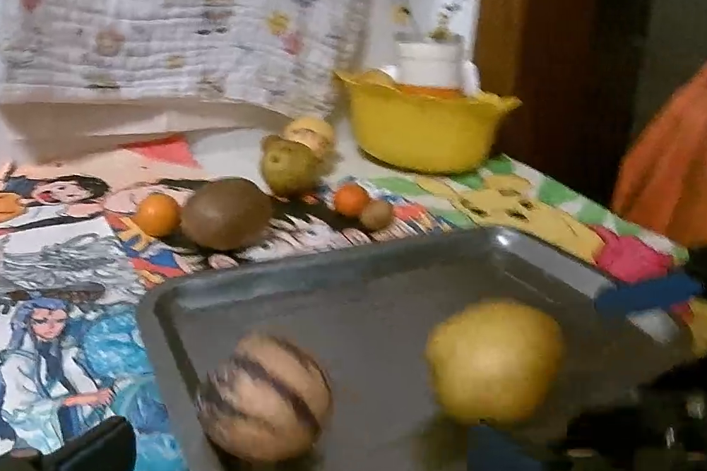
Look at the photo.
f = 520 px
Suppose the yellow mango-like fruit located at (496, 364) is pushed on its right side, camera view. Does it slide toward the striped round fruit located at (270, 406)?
yes

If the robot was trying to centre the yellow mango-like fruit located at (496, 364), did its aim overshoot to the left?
yes

